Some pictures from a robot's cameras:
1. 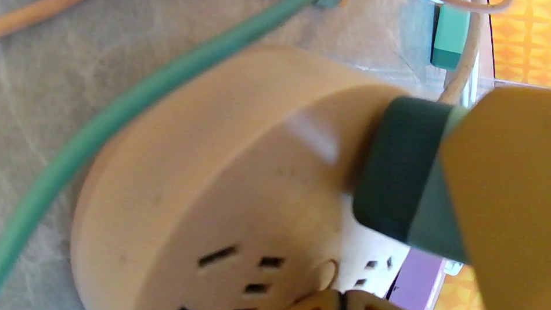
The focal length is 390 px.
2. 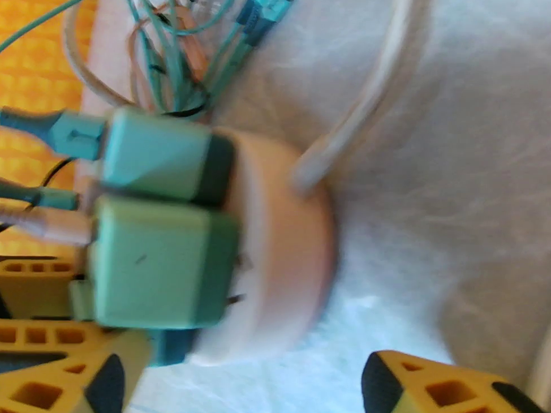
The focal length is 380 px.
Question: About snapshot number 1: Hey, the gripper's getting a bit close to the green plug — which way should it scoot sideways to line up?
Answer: Right

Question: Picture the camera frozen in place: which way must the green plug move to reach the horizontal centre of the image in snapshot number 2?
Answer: Right

